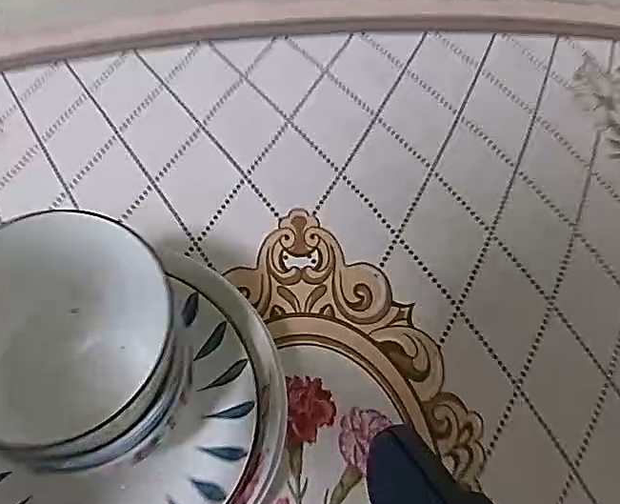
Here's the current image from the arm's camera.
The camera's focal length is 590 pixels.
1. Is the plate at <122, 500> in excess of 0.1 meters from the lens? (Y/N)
Y
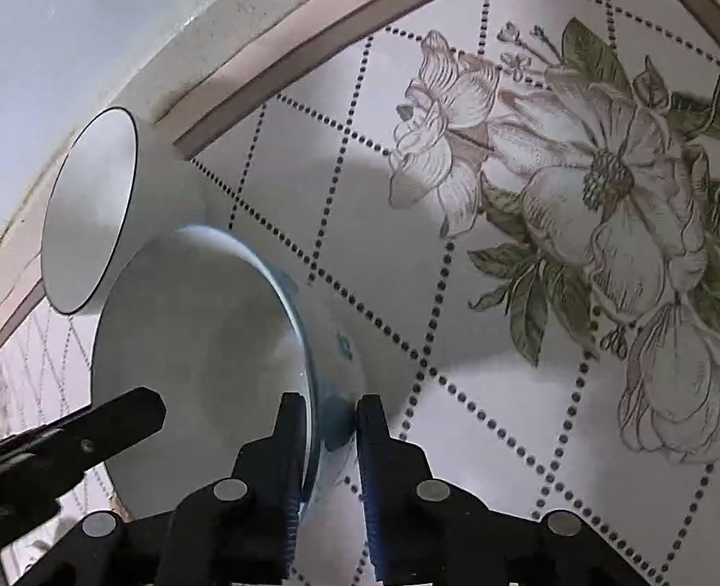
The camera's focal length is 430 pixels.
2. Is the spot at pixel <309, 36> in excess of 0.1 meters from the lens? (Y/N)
Y
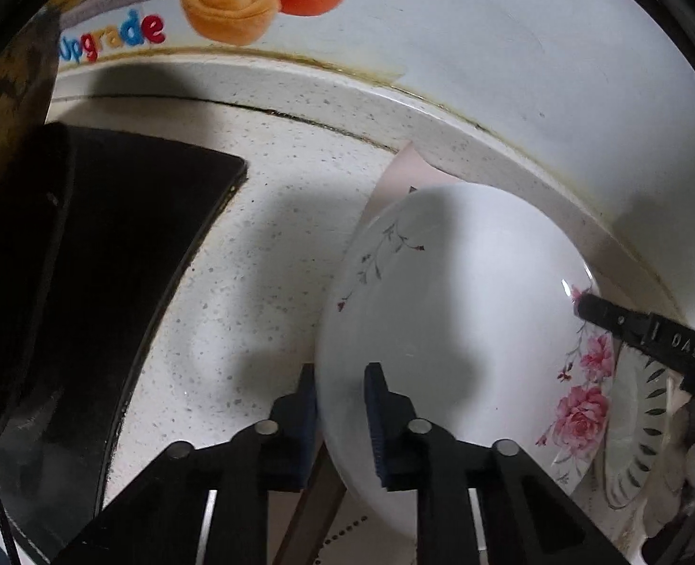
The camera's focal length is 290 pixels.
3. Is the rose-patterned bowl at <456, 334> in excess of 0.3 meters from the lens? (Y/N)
N
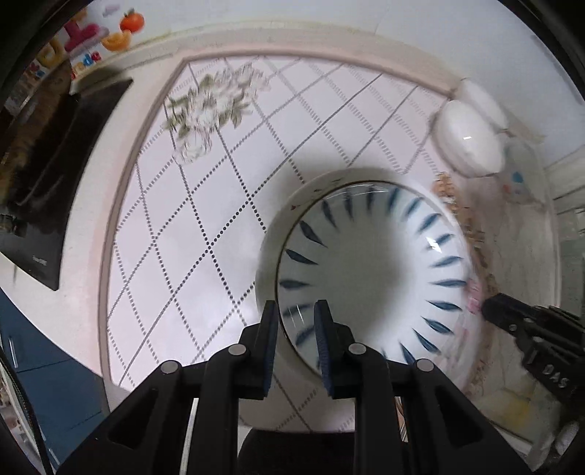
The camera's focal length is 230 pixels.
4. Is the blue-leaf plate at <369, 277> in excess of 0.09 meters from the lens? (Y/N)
Y
